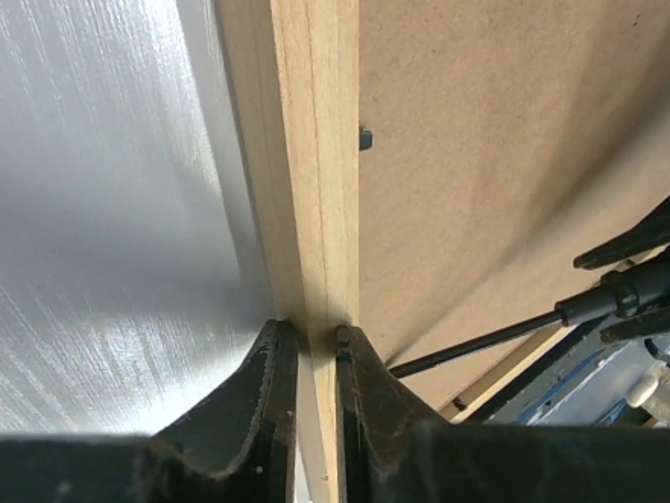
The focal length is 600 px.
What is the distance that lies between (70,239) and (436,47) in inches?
3.02

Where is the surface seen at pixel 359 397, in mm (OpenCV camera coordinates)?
(4, 23, 94)

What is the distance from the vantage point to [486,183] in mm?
165

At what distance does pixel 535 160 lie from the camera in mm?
175

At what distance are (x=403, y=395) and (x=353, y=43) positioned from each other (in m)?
0.058

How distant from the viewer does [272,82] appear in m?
0.094

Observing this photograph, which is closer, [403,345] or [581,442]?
[581,442]

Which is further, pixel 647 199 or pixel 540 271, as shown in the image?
pixel 647 199

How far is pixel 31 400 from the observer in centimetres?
11.0

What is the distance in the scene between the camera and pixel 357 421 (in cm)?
8.4

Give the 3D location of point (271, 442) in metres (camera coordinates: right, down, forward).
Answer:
(-0.009, 0.027, 0.083)

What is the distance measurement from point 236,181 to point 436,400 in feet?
0.580

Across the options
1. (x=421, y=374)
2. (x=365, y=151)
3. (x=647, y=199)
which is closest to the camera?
(x=365, y=151)

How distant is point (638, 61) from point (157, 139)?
0.152m

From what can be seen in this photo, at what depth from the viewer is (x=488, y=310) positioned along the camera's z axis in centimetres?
22.6

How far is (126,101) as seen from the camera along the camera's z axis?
87 mm

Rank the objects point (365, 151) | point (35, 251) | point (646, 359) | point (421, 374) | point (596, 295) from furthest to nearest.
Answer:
point (646, 359), point (421, 374), point (596, 295), point (365, 151), point (35, 251)

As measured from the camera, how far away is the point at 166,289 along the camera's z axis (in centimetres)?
11.6

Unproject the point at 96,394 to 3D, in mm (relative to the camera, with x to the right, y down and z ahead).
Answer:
(-49, 29, 121)

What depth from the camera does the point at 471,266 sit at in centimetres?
19.2

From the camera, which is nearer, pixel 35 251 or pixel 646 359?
pixel 35 251

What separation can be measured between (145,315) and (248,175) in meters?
0.034

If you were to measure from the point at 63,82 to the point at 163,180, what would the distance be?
2.4 centimetres
